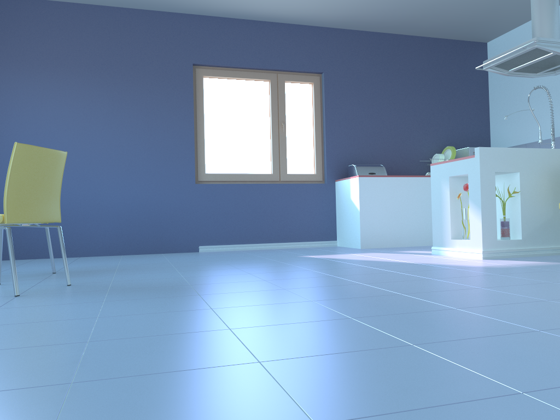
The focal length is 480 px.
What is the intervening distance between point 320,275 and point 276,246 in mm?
2610

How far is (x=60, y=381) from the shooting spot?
980 millimetres

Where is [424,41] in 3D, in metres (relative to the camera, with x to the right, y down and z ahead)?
(1.76, -2.05, 5.90)

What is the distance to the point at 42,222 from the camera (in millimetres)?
2448

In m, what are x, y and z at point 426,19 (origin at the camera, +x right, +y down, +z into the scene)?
(1.63, -2.12, 5.40)

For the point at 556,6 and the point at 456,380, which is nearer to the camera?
the point at 456,380

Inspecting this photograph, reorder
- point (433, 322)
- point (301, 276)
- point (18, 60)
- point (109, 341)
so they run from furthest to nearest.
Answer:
point (18, 60)
point (301, 276)
point (433, 322)
point (109, 341)

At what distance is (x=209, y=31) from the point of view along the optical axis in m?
5.14

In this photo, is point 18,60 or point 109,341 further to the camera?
point 18,60

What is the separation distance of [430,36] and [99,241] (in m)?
4.49

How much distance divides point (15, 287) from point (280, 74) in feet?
12.8

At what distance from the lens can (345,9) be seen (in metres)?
5.08

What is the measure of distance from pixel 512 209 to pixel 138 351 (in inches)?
127

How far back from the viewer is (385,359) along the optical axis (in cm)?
108

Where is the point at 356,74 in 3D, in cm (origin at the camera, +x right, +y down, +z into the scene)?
(88, -157, 562)

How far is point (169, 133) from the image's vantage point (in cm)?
500

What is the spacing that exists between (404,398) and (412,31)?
18.5 feet

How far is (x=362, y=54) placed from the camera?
5656mm

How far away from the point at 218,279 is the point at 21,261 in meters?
2.60

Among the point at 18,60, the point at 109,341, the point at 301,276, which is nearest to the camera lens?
the point at 109,341

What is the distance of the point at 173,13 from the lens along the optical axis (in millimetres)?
5043

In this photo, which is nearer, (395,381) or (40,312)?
(395,381)

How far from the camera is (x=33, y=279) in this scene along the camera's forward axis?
2.86 m
